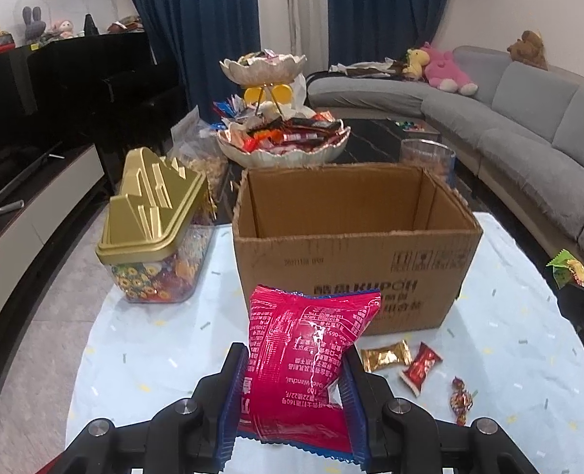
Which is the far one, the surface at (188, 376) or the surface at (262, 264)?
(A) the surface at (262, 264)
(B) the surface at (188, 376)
B

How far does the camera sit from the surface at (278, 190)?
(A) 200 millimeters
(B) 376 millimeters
B

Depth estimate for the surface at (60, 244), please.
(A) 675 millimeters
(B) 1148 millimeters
B

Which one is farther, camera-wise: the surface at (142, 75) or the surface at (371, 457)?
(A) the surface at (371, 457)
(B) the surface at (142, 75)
B

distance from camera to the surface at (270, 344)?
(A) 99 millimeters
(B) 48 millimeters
A

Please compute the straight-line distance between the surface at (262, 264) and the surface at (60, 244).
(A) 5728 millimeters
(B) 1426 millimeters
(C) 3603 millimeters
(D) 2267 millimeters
B

